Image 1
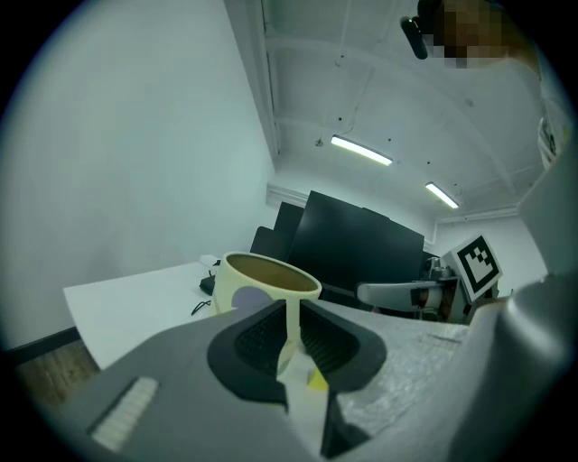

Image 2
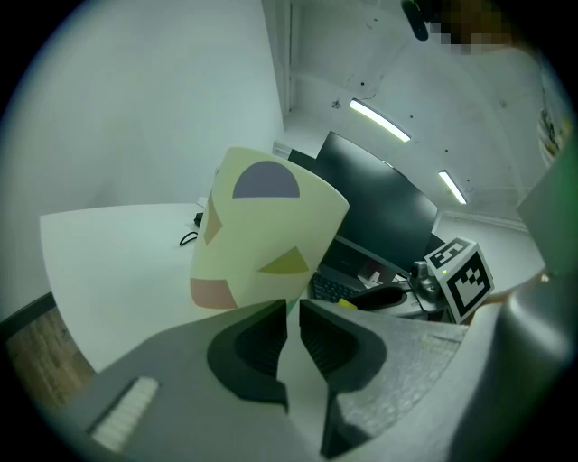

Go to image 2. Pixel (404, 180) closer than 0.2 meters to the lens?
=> No
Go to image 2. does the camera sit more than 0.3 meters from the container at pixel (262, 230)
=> No
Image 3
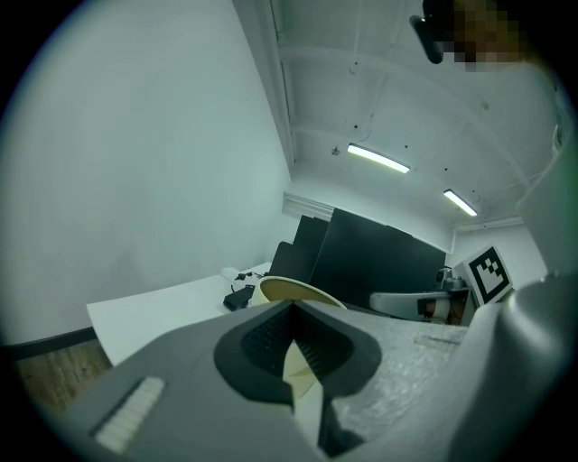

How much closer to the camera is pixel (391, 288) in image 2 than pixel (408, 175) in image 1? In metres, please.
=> 2.327 meters
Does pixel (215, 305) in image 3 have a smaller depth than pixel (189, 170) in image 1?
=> Yes
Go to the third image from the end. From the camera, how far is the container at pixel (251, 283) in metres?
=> 0.144 meters
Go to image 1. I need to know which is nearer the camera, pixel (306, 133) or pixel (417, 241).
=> Pixel (417, 241)
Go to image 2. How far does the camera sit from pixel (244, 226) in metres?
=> 0.106 meters
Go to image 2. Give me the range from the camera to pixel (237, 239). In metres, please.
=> 0.108 meters
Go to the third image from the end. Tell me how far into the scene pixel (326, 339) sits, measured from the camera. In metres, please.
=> 0.069 meters
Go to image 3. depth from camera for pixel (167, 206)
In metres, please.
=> 0.728 meters
